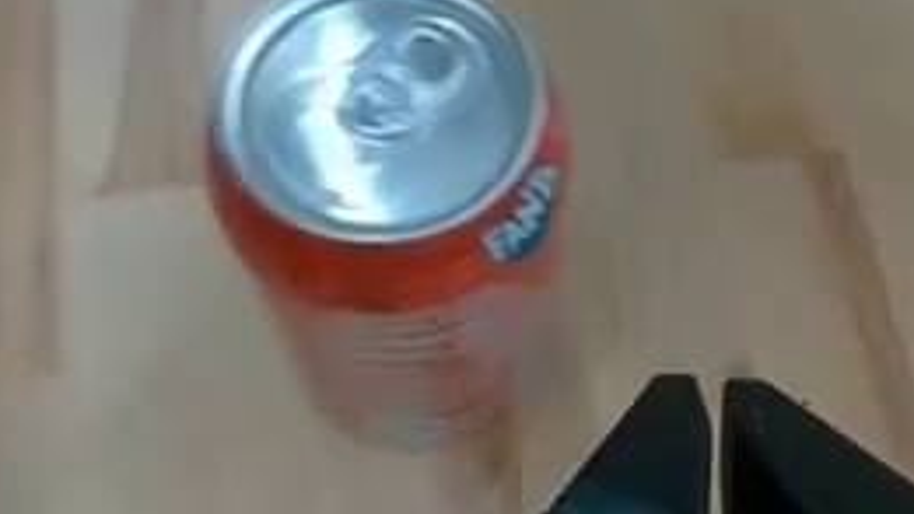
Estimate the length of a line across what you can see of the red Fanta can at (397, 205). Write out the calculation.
Real span ~ 5.9 cm
Opposite edges: (208, 175), (554, 230)
Span in pixels = sqrt((554 - 208)**2 + (230 - 175)**2) = 350 px
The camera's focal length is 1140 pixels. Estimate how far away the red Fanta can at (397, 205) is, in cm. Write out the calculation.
Distance = focal length * real span / span in pixels = 1140 * 5.9 / 350 = 19.2 cm
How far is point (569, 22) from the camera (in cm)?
34.6
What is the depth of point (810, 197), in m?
0.33
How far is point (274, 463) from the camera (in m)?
0.28
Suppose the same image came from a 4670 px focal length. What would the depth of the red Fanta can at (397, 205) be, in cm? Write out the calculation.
Distance = focal length * real span / span in pixels = 4670 * 5.9 / 350 = 78.7 cm
